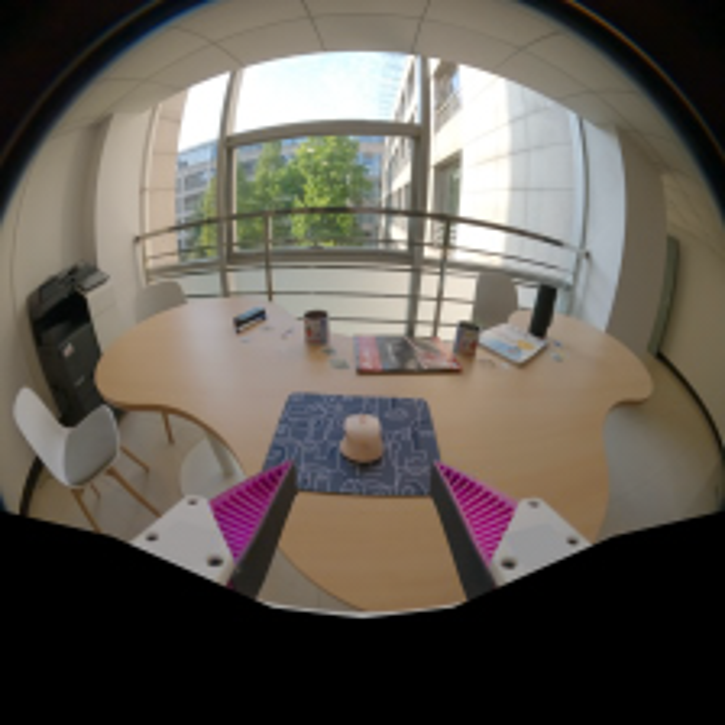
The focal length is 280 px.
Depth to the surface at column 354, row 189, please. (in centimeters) 179.4
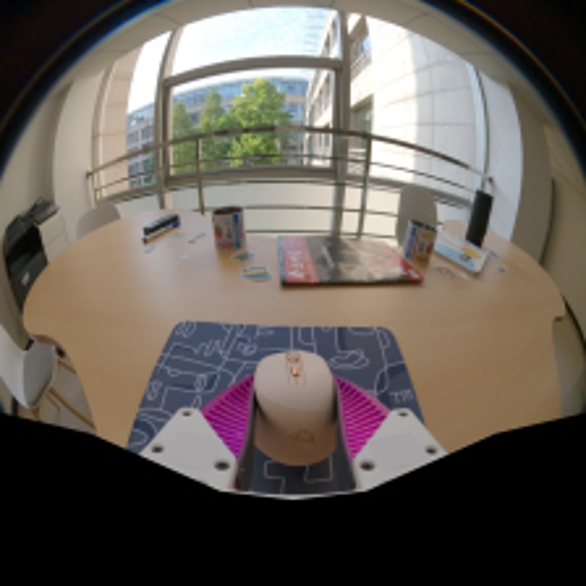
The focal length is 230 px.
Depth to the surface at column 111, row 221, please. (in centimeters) 103.7
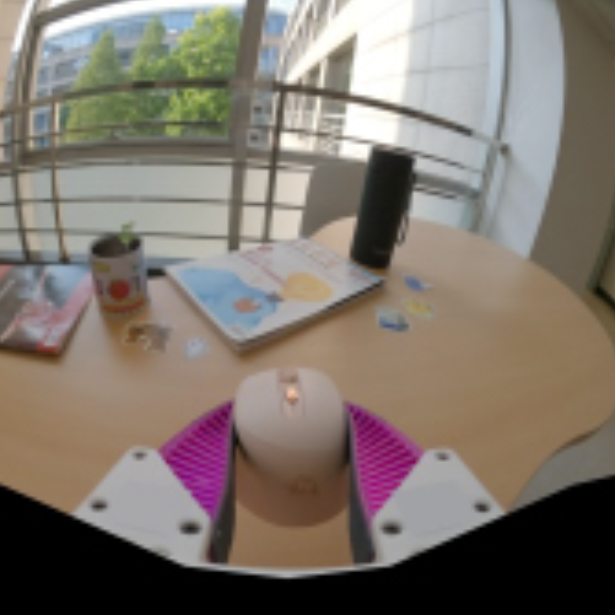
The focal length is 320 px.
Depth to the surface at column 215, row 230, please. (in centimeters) 175.0
